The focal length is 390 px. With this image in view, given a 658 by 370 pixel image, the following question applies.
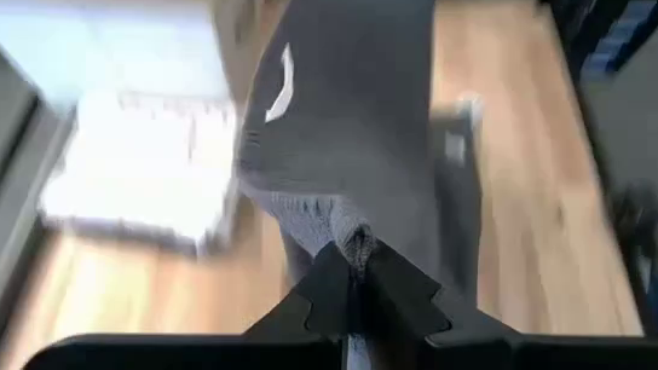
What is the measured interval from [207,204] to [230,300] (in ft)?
0.39

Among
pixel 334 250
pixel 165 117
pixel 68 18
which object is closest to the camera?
pixel 334 250

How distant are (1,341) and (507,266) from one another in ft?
1.96

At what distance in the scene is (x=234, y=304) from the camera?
0.46 metres

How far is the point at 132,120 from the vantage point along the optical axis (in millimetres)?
537

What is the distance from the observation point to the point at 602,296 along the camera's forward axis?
447mm

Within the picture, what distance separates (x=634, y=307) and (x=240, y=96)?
548 mm

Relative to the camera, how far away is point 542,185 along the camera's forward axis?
51.1 cm

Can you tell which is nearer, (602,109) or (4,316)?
(4,316)

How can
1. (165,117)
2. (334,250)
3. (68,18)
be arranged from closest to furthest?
(334,250), (68,18), (165,117)

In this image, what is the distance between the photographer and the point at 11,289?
459 millimetres

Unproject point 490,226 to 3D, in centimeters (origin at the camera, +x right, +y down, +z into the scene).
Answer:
(20.0, 5.2, 48.9)

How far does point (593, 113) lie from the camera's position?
0.56m

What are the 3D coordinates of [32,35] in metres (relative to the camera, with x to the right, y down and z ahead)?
(-0.349, -0.176, 0.449)

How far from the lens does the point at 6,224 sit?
1.620 ft

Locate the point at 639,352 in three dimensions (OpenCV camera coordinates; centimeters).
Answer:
(2.7, 1.5, 3.5)

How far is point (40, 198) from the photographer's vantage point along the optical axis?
48.4cm

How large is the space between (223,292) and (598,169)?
1.658ft

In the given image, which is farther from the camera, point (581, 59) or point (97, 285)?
point (581, 59)

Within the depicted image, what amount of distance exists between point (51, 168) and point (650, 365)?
24.57 inches

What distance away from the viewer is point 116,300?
1.513 ft

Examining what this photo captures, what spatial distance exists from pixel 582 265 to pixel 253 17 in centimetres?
53.0

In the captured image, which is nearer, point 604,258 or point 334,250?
point 334,250
